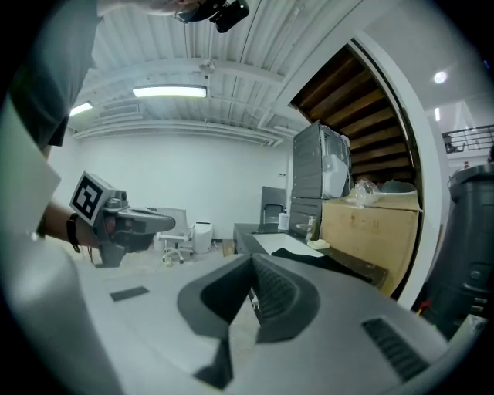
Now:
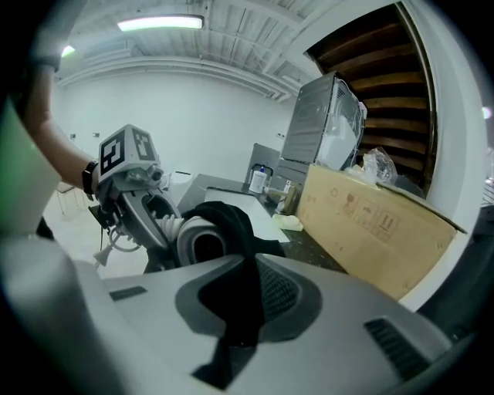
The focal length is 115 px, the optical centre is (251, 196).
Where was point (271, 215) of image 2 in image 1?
[305, 243]
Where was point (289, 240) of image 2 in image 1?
[322, 255]
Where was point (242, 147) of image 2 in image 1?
[252, 192]
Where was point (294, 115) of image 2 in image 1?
[294, 161]
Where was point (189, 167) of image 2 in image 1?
[207, 217]
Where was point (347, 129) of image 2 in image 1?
[338, 163]
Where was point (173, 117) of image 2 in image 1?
[188, 174]
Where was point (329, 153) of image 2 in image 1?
[330, 185]
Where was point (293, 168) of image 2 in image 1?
[306, 204]
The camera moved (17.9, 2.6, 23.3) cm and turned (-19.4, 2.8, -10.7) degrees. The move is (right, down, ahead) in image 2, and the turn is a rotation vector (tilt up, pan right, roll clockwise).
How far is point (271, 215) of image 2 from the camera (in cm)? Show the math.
Same point in image 1: (305, 243)
Lens distortion: too large to triangulate
Estimated depth ~ 53.7 cm
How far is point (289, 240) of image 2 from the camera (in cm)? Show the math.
Same point in image 1: (322, 255)
Lens distortion: too large to triangulate
Estimated depth ~ 37.4 cm
